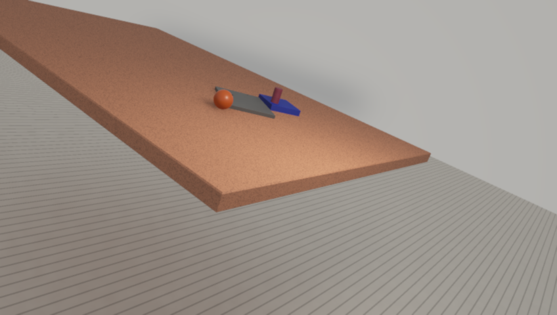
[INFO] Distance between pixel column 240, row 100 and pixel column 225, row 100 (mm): 130
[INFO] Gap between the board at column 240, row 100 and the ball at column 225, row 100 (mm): 8
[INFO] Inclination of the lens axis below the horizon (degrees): 18
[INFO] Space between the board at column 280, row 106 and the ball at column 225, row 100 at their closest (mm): 158
